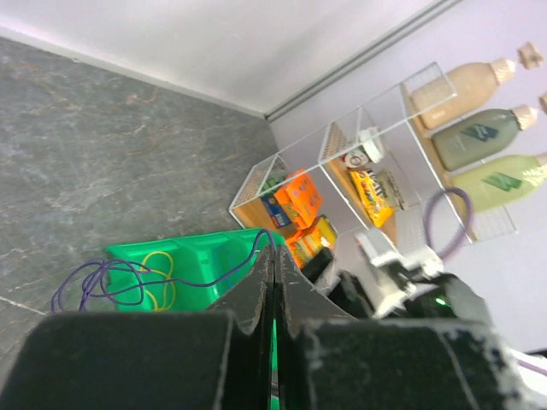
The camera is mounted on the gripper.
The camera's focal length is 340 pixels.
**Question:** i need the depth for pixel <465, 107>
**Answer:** 626 millimeters

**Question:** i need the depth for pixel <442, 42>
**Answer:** 835 millimeters

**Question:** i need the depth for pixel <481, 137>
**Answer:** 620 millimeters

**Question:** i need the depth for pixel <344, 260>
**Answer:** 975 millimeters

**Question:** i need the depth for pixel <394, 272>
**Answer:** 290 millimeters

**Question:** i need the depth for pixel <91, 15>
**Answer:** 540 millimeters

